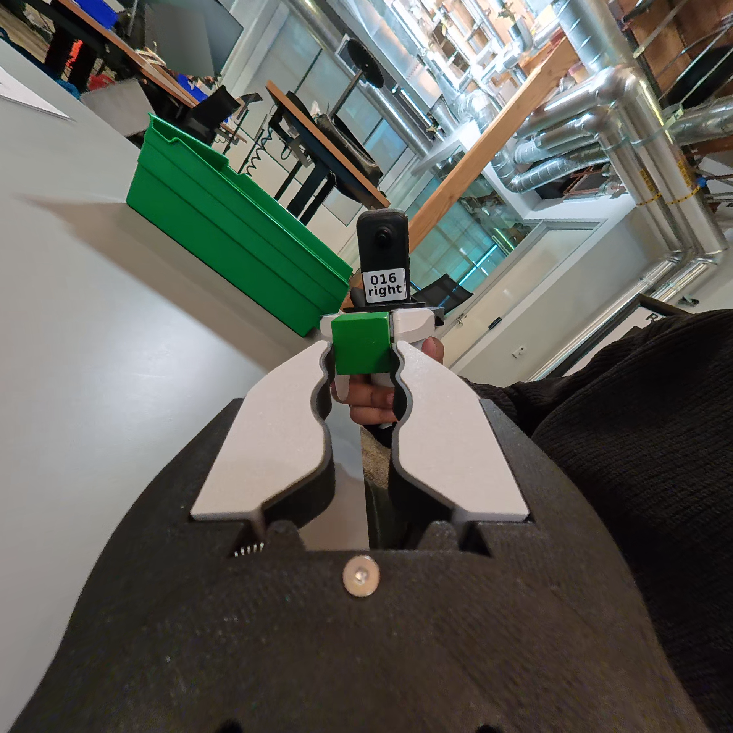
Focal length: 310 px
I need to know which is nearer the camera, point (595, 415) or point (33, 631). Use a full sentence.
=> Looking at point (595, 415) and point (33, 631), the camera sits closer to point (33, 631).
I need to know which is nearer the camera, point (545, 322) or point (307, 10). Use a full sentence.
=> Looking at point (545, 322) and point (307, 10), the camera sits closer to point (545, 322).
I need to know which is nearer the camera, point (328, 146) or point (167, 189). Use a full sentence.
=> Looking at point (328, 146) and point (167, 189), the camera sits closer to point (167, 189).
Checking: how far is point (622, 373) from my camera right now? In cm, please. No need to be exact. Use a full sentence.
=> Point (622, 373) lies at roughly 31 cm from the camera.
How long would a straight line from point (328, 146) to point (595, 415) be? In cm, please. No need to be exact. Use a full sentence.
=> The 3D distance between point (328, 146) and point (595, 415) comes to 163 cm.
